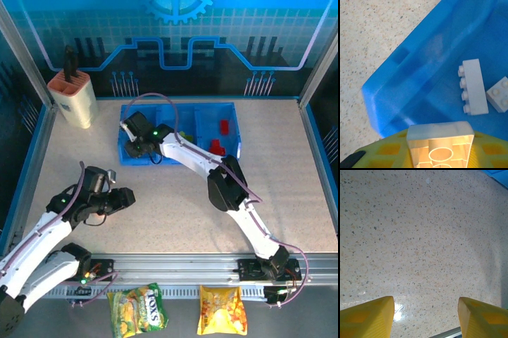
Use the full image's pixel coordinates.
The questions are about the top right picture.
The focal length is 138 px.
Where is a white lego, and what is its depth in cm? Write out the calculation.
Pixel: (439, 139)
Edges: (407, 144), (471, 144)
Size in the image = 471 - 407 = 64 px
Real size ≈ 3.2 cm
Distance = focal length · real size / size in the image = 138 · 3.2 / 64 = 6.9 cm
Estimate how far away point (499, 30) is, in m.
0.203
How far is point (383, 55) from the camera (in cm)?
20.8
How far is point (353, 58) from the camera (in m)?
0.210
